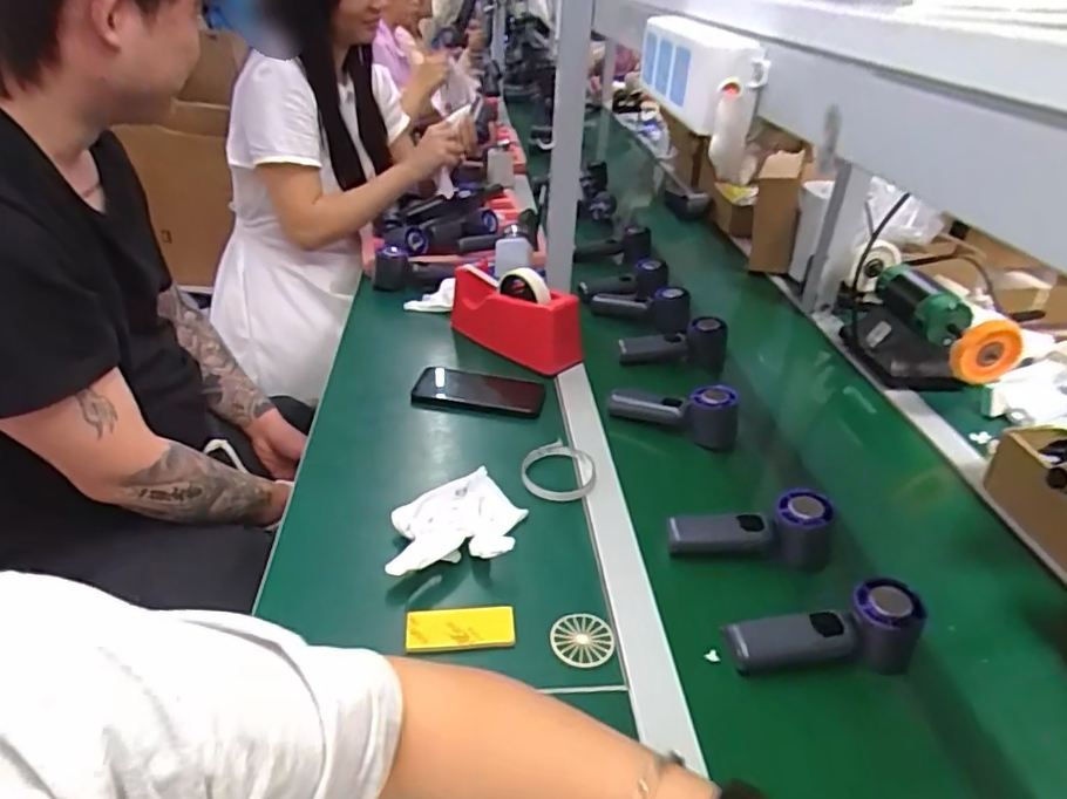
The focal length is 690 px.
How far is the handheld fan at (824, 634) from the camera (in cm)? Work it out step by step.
Edges: (725, 627), (924, 626)
Actual size ≈ 16.4 cm
Apparent size = √((924 − 725)² + (627 − 626)²) = 199 px
Distance = focal length × actual size ÷ apparent size = 690 × 16.4 ÷ 199 = 56.9 cm
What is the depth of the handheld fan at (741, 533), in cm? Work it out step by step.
Edges: (668, 518), (832, 536)
Actual size ≈ 15.9 cm
Apparent size = √((832 − 668)² + (536 − 518)²) = 165 px
Distance = focal length × actual size ÷ apparent size = 690 × 15.9 ÷ 165 = 66.5 cm
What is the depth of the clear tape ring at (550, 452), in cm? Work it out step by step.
Edges: (520, 472), (596, 472)
Actual size ≈ 8.3 cm
Apparent size = 596 − 520 = 76 px
Distance = focal length × actual size ÷ apparent size = 690 × 8.3 ÷ 76 = 75.4 cm
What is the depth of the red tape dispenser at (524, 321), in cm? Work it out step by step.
Edges: (451, 308), (582, 345)
Actual size ≈ 19.3 cm
Apparent size = √((582 − 451)² + (345 − 308)²) = 136 px
Distance = focal length × actual size ÷ apparent size = 690 × 19.3 ÷ 136 = 97.9 cm
